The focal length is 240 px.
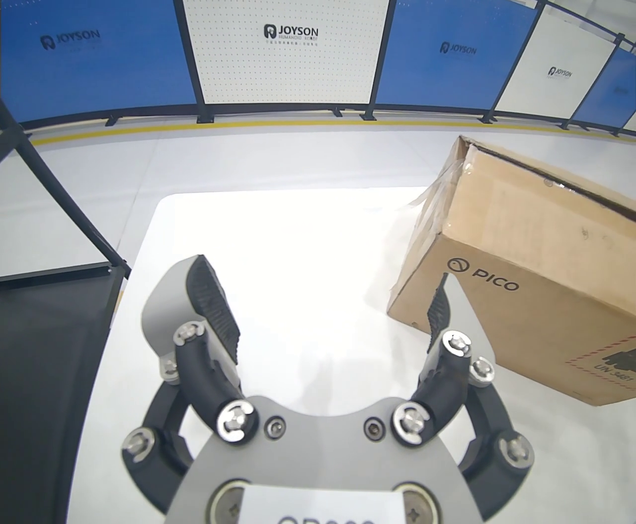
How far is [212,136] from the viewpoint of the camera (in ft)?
5.95

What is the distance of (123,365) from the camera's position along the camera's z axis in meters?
0.26

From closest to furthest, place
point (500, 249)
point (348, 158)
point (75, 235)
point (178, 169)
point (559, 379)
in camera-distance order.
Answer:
point (500, 249), point (559, 379), point (75, 235), point (178, 169), point (348, 158)

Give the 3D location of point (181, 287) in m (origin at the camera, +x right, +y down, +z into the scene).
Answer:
(-0.051, 0.009, 0.083)

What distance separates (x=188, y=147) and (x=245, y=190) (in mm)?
681

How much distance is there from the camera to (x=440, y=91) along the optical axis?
226.0 cm

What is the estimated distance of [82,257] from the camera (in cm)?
104.5

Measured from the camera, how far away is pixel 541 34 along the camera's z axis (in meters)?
1.94

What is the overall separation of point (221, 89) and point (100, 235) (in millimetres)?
1946

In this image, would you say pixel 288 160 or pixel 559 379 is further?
pixel 288 160

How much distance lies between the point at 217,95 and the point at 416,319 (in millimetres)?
2358

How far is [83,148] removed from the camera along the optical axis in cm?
157.2

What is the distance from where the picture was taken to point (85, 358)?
0.44 metres

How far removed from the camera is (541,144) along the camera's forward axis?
245.2 centimetres

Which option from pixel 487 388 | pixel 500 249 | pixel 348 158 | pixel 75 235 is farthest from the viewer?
pixel 348 158

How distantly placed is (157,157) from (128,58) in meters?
0.76

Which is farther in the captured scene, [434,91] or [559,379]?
[434,91]

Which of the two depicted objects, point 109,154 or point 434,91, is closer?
point 109,154

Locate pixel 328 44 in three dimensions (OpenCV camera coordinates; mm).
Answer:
(29, -1718, 1783)

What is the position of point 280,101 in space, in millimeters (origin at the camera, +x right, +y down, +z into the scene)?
(-383, -1419, 2036)

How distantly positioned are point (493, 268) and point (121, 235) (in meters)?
1.51

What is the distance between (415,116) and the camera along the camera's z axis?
2.46 meters

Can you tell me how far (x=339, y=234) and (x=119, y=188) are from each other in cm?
161.0
